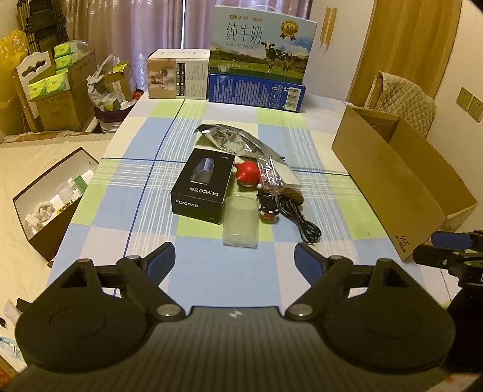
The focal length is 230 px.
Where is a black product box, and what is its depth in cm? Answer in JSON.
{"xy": [198, 191], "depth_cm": 33.1}
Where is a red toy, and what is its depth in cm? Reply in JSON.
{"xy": [247, 170], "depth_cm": 38.5}
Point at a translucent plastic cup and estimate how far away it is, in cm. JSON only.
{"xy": [240, 219], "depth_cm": 34.1}
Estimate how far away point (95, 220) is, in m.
0.318
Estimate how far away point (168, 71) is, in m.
0.556
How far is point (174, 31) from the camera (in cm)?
120.8
